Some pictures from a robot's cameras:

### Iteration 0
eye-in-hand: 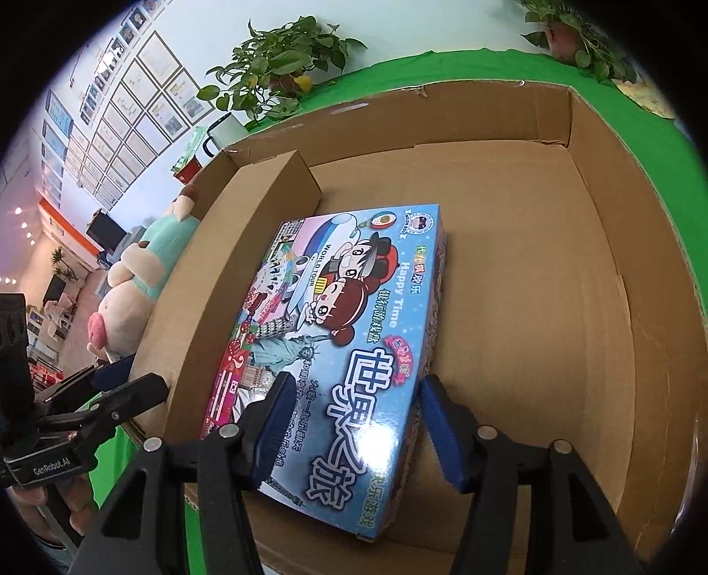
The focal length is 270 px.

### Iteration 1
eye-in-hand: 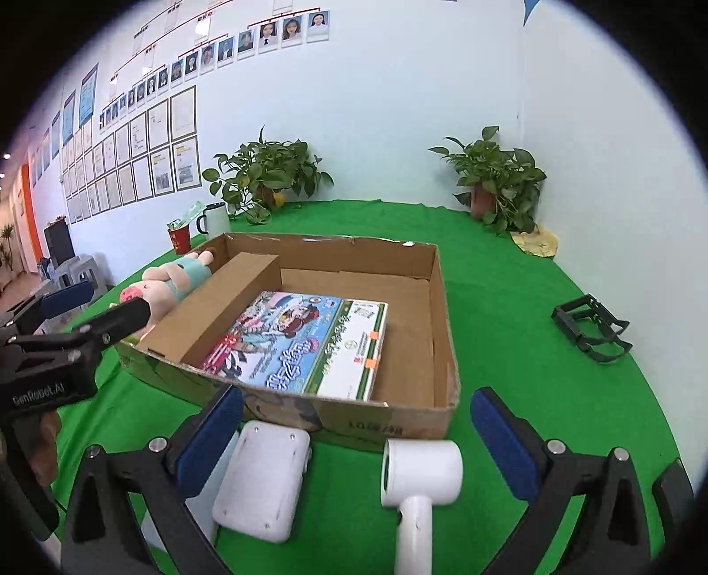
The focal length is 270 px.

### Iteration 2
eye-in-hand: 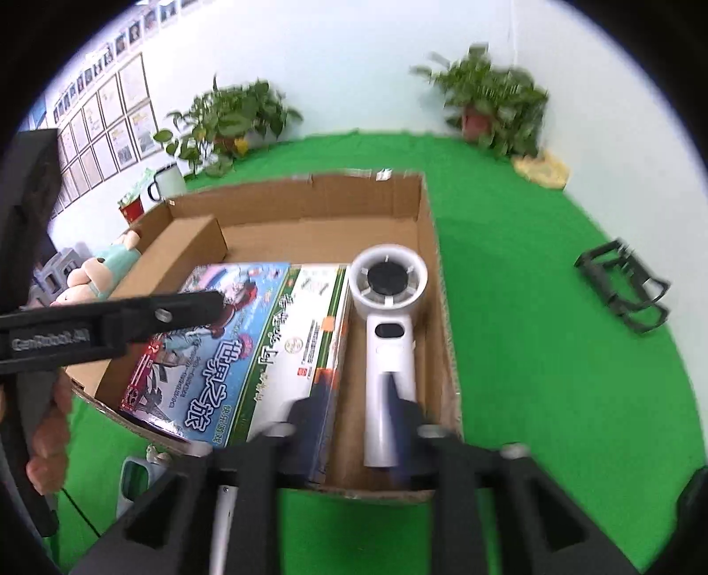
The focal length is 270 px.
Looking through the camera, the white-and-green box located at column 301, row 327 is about 0.20 m away.
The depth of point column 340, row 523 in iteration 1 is 0.17 m.
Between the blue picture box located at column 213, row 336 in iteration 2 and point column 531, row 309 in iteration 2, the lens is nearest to the blue picture box located at column 213, row 336 in iteration 2.
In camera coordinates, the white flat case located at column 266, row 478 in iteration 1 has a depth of 0.18 m.
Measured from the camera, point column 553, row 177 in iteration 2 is 0.53 m away.
